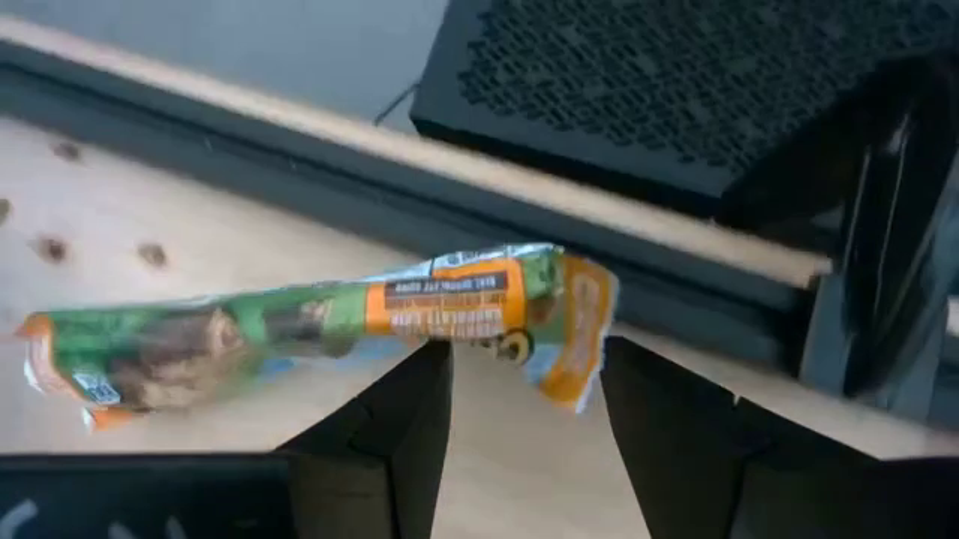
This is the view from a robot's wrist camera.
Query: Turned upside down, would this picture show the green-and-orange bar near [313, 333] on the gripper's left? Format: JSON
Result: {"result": "no"}
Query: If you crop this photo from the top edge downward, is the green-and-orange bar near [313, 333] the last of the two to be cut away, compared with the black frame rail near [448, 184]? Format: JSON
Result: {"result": "yes"}
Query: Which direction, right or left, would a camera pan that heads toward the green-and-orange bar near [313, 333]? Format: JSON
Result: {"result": "left"}
